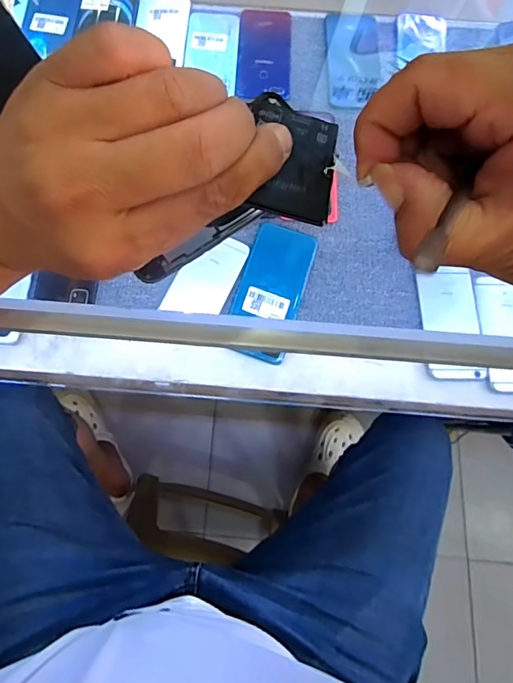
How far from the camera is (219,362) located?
535 mm

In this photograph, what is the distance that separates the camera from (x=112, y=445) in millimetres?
1054

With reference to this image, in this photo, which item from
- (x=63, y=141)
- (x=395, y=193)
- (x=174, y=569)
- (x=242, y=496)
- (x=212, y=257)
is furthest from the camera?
(x=242, y=496)

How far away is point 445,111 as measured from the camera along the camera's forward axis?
152 mm

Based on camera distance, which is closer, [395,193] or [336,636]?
[395,193]

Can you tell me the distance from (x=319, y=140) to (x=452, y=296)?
1.341 ft

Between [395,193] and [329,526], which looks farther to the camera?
[329,526]

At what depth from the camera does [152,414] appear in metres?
1.113

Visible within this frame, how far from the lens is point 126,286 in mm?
532

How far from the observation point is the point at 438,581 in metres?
1.160

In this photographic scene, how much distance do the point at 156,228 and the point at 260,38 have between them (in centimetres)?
57.1

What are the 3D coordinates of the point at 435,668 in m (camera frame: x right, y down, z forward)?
(0.363, 0.662, 1.121)

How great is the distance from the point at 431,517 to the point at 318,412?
1.731ft

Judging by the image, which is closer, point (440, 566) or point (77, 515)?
point (77, 515)

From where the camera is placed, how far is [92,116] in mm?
144

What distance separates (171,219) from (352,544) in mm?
545

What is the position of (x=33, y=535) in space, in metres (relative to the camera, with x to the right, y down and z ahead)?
(-0.259, 0.218, 0.559)

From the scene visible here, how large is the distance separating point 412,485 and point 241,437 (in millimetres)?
562

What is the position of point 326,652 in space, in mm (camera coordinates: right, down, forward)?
(69, 316, 551)

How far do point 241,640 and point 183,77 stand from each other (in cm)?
46.2

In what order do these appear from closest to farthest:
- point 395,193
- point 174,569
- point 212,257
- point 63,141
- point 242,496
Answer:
point 63,141, point 395,193, point 212,257, point 174,569, point 242,496

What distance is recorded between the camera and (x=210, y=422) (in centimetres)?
113.4

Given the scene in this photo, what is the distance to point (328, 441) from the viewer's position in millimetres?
1110
